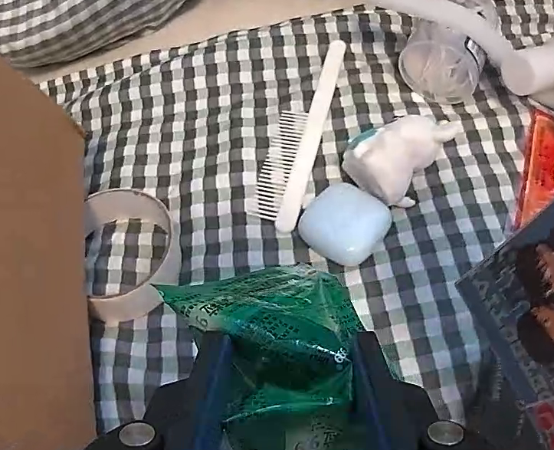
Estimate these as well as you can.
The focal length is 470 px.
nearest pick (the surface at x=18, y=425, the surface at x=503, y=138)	the surface at x=18, y=425
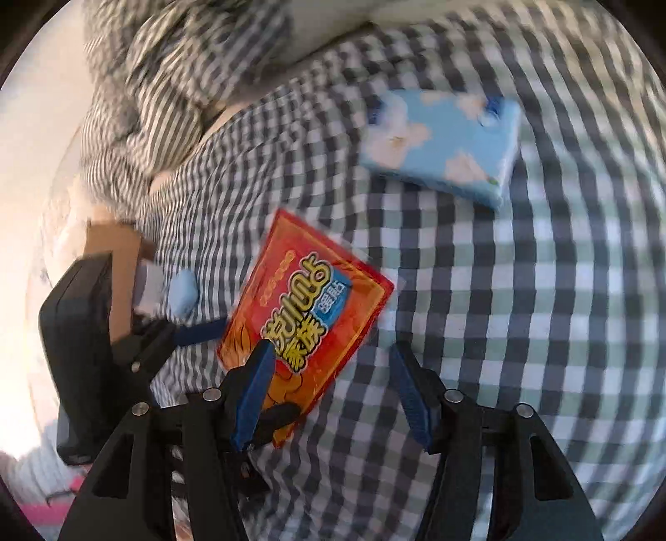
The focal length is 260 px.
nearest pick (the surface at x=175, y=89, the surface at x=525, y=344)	the surface at x=525, y=344
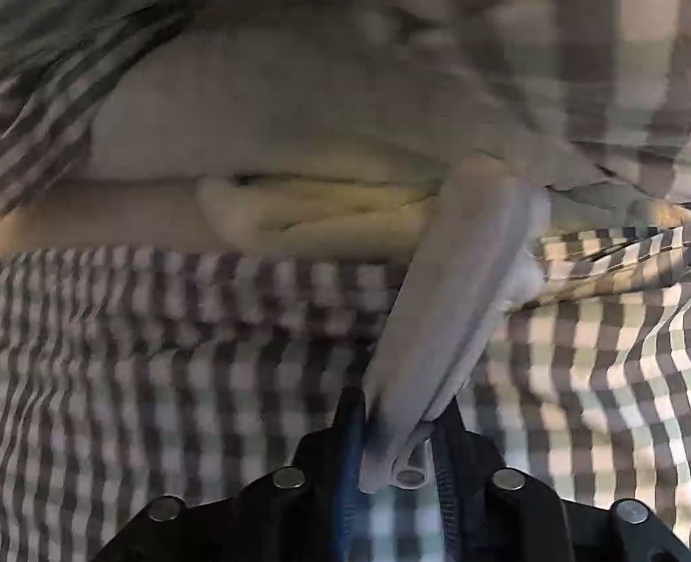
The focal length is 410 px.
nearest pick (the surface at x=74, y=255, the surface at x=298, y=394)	the surface at x=298, y=394
